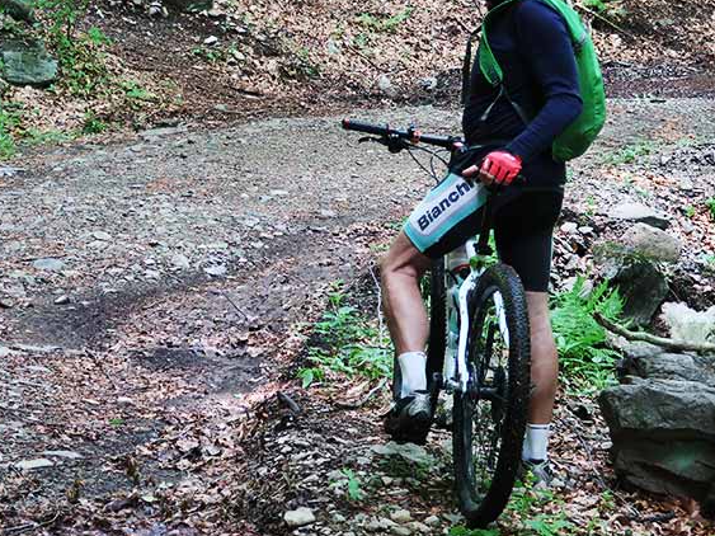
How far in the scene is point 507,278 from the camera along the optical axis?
409 centimetres

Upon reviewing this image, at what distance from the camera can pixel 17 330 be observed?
20.9 ft

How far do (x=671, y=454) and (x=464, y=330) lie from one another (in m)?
1.15

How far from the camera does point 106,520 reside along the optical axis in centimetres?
445

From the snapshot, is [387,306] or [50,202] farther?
[50,202]

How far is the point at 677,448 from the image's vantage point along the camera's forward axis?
4799mm

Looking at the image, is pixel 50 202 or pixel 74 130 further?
pixel 74 130

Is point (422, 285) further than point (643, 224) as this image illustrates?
No

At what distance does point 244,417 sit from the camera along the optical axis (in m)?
5.51

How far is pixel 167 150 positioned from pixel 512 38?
7.34 metres

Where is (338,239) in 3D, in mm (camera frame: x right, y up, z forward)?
(-159, 229, 8630)

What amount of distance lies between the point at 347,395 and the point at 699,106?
10.2m

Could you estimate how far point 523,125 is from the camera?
4079 mm

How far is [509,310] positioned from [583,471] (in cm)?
130

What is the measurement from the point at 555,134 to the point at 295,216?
5471mm

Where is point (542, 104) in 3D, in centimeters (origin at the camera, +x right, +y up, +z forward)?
(66, 59, 400)

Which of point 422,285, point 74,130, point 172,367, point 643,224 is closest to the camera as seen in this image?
point 422,285

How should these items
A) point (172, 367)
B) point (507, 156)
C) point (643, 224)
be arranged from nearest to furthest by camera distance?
point (507, 156)
point (172, 367)
point (643, 224)

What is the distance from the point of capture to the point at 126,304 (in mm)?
7079

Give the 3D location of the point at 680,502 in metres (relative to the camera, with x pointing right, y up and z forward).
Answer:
(1.32, -0.97, 4.74)

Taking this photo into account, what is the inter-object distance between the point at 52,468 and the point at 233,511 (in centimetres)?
87

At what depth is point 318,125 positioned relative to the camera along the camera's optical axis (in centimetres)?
1250

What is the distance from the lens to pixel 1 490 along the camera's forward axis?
452 cm
